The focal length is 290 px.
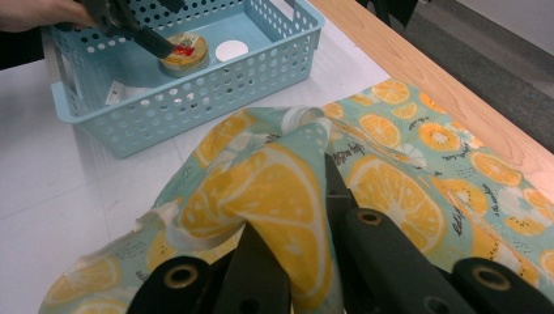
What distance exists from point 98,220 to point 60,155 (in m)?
0.11

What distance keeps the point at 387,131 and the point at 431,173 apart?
0.07 meters

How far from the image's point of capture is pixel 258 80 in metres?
0.34

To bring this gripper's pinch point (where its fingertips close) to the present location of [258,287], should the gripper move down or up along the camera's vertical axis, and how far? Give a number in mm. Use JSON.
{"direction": "down", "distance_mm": 19}

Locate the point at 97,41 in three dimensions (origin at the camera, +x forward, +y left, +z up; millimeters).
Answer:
(400, 254, 164)

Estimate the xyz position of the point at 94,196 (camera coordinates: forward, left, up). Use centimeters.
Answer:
(30.6, 19.7, -4.4)

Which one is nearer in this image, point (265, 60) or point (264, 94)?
point (265, 60)

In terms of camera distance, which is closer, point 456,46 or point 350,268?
point 350,268

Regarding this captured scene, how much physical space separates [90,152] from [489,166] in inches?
17.90

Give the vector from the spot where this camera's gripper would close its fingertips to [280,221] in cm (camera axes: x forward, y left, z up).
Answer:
(-4.3, 0.8, -0.9)

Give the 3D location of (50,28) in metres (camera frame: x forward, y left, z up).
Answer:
(0.331, 0.266, 0.151)

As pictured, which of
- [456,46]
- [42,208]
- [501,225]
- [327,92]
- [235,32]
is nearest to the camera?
[501,225]

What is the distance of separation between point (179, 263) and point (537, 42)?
5.881ft

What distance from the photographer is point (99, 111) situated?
26.2cm

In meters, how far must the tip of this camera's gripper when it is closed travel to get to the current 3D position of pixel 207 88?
0.23

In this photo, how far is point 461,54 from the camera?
1.37 m

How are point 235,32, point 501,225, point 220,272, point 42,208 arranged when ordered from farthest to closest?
point 235,32
point 42,208
point 501,225
point 220,272

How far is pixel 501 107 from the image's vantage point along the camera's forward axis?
3.924 feet

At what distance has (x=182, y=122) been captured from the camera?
0.33 metres

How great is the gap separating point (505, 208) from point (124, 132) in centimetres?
39.5

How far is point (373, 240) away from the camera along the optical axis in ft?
0.21

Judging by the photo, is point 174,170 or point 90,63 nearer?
point 174,170

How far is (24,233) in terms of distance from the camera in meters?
0.28

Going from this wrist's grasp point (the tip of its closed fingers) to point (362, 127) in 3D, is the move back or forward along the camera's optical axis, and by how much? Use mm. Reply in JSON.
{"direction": "forward", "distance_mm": 226}

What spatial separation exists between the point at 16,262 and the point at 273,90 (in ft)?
1.07

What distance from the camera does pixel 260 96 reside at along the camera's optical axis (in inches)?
14.48

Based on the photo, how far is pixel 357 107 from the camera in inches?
14.13
